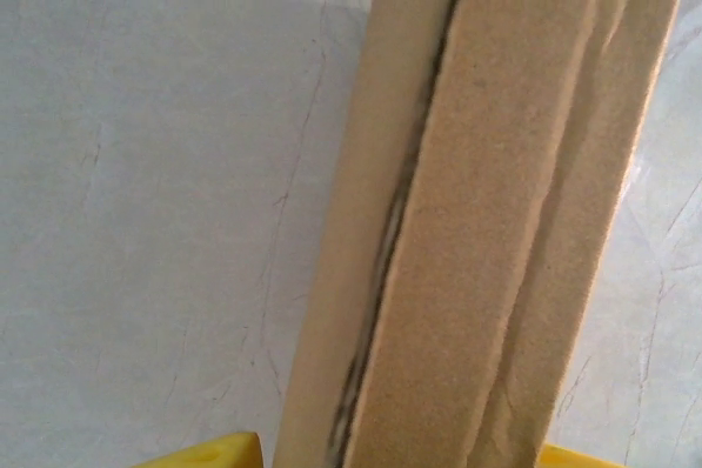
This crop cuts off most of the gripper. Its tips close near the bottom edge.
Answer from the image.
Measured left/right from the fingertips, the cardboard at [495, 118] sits 15 millimetres to the right.
